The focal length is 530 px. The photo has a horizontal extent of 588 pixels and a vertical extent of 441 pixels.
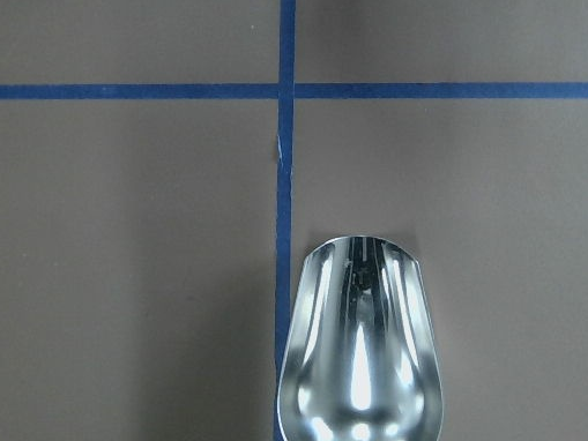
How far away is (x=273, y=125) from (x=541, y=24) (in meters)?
0.18

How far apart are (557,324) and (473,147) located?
0.13m

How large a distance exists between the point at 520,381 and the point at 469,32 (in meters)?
0.23

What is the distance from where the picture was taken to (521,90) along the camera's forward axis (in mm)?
333

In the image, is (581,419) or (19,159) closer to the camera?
(581,419)

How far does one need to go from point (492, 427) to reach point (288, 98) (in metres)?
0.25

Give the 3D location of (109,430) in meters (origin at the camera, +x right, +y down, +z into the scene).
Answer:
(-0.127, 0.145, 0.372)

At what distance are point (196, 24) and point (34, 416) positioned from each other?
29.2cm

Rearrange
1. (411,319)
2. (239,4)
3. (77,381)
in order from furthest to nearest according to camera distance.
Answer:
(77,381) → (239,4) → (411,319)

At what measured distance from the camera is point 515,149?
335 millimetres

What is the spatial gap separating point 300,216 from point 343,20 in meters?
0.13

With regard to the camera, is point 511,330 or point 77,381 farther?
point 77,381

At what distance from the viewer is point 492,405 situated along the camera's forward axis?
344 mm

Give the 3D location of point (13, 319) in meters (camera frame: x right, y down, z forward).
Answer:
(-0.196, 0.069, 0.377)

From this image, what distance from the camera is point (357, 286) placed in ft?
1.09

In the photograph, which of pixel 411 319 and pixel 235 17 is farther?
pixel 235 17

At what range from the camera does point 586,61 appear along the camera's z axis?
12.92 inches

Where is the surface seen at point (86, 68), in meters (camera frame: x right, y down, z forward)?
(-0.140, -0.103, 0.363)

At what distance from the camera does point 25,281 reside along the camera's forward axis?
37.5cm

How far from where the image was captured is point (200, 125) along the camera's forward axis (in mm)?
356

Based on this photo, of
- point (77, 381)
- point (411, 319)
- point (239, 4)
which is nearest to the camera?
point (411, 319)

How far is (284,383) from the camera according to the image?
0.33 meters

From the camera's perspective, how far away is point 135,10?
0.36 metres
